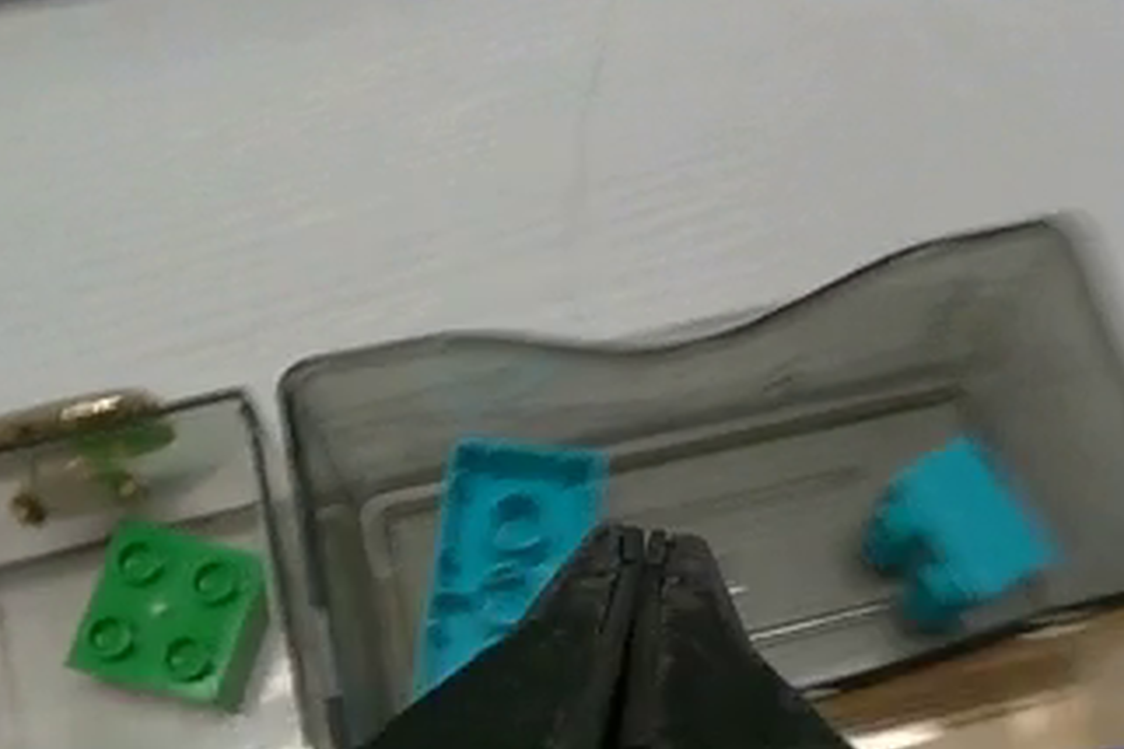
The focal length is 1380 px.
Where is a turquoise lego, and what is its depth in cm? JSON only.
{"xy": [957, 537], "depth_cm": 28.3}
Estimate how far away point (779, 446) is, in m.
0.322
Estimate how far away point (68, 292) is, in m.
0.322
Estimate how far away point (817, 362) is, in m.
0.308
